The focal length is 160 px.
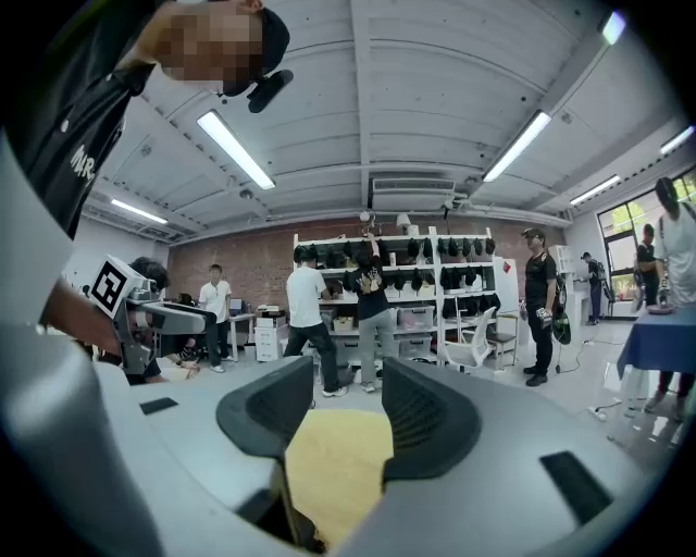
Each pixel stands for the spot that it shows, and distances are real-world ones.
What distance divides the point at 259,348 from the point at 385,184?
3.345m

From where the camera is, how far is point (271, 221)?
3.277 meters

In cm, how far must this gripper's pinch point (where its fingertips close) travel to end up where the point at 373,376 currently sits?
201.9

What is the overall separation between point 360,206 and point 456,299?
2.551 meters

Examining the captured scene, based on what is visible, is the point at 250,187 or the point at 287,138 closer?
the point at 287,138

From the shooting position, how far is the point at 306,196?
298.0cm

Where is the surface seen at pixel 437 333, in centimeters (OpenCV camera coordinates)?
(132.3, 80.0, 210.7)

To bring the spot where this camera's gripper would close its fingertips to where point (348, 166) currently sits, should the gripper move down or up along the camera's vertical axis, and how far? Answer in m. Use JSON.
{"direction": "up", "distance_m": 1.521}

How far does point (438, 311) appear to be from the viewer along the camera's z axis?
211.9 cm

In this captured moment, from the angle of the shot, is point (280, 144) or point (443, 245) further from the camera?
point (443, 245)

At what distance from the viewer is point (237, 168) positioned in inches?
78.31

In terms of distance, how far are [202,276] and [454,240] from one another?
17.741 ft

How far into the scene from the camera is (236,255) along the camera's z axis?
3371 mm

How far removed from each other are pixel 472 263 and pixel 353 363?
2.294 m

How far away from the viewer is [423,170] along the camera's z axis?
219.8 cm

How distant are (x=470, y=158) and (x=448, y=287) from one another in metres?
2.026

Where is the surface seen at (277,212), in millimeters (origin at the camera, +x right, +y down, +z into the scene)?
(-1511, -1460, 3414)

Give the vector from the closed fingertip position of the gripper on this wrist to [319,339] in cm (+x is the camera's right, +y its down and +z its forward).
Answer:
(-28.1, 64.1, 164.4)

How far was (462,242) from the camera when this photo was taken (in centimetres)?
221.1

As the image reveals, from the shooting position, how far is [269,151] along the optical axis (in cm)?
179.3

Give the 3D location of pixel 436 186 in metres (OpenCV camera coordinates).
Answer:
(1.454, -1.447, 2.227)

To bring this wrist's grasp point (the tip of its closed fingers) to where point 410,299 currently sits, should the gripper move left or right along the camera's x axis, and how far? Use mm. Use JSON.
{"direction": "right", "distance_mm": 917}

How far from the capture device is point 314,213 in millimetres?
3144

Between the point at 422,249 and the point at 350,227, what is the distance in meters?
1.478

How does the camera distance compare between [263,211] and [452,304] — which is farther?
[263,211]

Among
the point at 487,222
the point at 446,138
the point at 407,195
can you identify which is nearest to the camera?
the point at 446,138

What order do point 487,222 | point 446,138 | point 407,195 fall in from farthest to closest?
1. point 487,222
2. point 407,195
3. point 446,138
